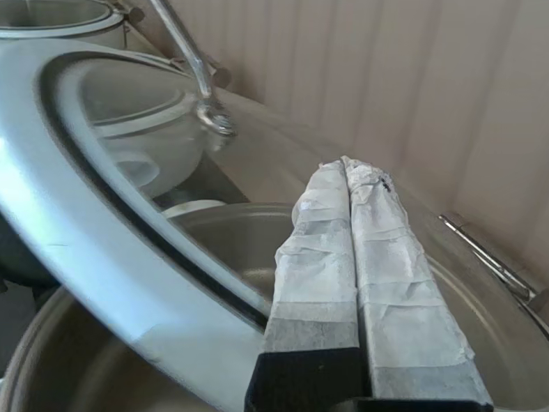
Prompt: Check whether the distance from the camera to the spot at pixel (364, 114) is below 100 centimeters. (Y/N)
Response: Y

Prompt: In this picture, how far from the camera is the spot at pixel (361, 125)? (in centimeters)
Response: about 47.4 centimeters

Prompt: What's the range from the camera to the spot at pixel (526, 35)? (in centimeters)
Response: about 29.9 centimeters

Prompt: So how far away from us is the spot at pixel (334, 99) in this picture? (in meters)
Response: about 0.506 meters

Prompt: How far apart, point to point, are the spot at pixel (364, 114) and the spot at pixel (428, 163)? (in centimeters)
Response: about 9.6 centimeters

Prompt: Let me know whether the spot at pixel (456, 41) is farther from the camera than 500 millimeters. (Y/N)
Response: N

